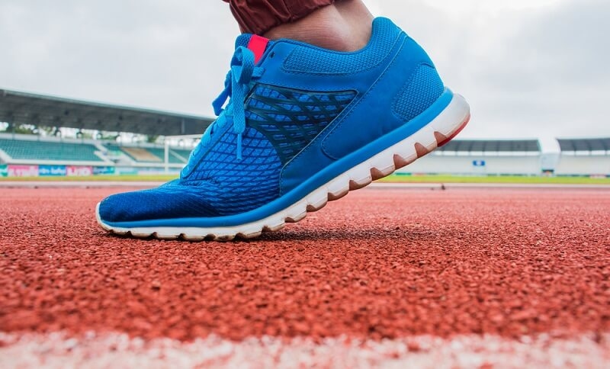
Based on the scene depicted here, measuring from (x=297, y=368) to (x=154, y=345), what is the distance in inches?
5.1

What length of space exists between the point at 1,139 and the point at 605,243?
26.1m

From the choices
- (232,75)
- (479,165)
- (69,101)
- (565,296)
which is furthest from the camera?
(479,165)

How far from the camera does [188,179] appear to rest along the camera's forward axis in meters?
1.14

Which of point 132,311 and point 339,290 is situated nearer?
point 132,311

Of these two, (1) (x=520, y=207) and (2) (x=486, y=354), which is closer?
(2) (x=486, y=354)

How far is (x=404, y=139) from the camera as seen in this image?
1.08m

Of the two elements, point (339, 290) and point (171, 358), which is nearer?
point (171, 358)

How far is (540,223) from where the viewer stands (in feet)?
5.36

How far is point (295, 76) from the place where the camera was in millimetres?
1045

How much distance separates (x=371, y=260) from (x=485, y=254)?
24cm

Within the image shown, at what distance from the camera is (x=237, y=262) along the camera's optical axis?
0.77m

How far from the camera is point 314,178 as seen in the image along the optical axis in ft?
3.47

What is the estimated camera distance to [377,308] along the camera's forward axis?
0.49 metres

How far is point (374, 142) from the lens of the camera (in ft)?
3.51

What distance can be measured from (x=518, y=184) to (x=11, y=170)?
2019 cm

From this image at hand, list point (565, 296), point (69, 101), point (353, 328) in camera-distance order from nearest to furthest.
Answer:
point (353, 328)
point (565, 296)
point (69, 101)

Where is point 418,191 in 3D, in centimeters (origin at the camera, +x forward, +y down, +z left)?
(796, 13, -202)

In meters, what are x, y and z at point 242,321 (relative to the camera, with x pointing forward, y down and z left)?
(0.45, 0.14, 0.06)

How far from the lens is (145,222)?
3.51 ft

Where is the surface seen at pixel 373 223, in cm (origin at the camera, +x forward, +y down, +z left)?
(169, 15, -26)

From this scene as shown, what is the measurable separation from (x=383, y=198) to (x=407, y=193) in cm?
241

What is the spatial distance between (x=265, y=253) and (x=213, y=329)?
46cm
